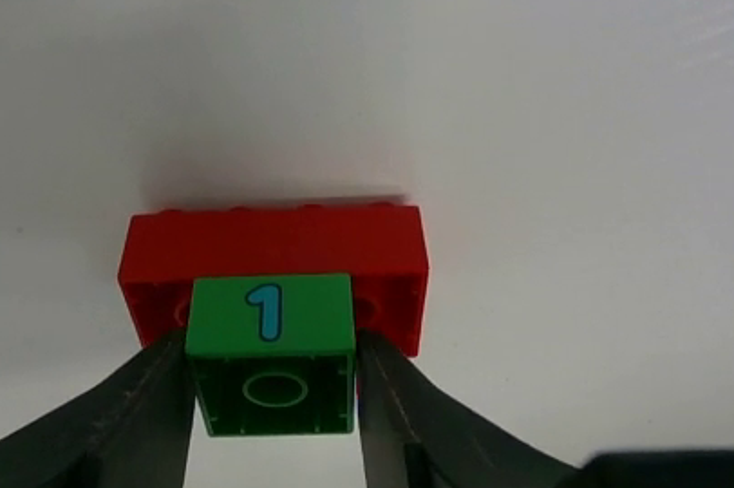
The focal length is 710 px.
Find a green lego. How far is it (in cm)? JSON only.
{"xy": [268, 337], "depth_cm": 13.8}
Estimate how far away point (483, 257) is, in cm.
17.2
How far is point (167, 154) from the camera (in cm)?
14.8
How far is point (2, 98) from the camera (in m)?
0.138
